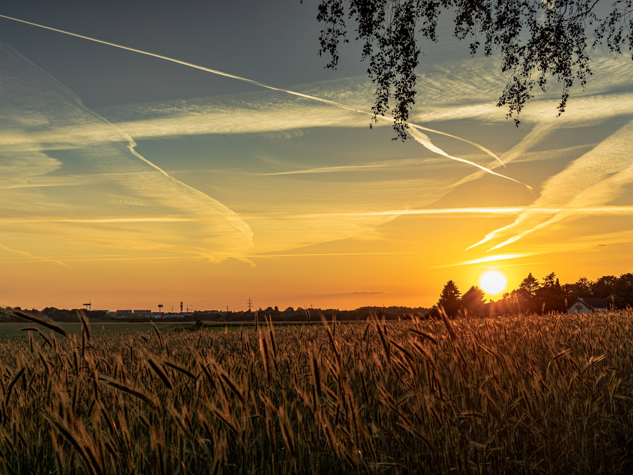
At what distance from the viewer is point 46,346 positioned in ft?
43.9

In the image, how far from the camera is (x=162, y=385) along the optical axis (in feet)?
16.0

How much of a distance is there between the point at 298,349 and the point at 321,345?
148cm

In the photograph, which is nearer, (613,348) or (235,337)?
(613,348)

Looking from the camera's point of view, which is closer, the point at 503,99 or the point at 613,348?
the point at 613,348

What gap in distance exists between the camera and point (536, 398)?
4.35 meters

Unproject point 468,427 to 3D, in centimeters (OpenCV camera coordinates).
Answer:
(133, 164, 392)

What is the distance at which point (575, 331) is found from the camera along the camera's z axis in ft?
22.3

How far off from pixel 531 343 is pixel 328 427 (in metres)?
4.84

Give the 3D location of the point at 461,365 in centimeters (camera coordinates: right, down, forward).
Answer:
(143, 125, 446)

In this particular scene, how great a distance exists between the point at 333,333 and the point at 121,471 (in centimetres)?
165

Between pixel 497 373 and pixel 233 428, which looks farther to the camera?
pixel 497 373

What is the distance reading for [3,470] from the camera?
3.20 meters

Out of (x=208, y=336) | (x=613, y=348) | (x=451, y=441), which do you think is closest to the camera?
(x=451, y=441)

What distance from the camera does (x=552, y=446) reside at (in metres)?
3.68

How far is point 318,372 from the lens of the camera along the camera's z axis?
2711 mm

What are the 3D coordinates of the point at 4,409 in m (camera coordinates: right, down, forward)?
(-2.37, 1.31, 3.67)

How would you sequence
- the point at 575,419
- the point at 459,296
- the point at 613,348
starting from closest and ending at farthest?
1. the point at 575,419
2. the point at 613,348
3. the point at 459,296

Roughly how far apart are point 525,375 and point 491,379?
0.81 m

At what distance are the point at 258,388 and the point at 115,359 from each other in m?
2.60

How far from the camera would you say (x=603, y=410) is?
13.9 feet

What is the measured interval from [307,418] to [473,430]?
139 cm

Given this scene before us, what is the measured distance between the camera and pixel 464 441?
352 cm
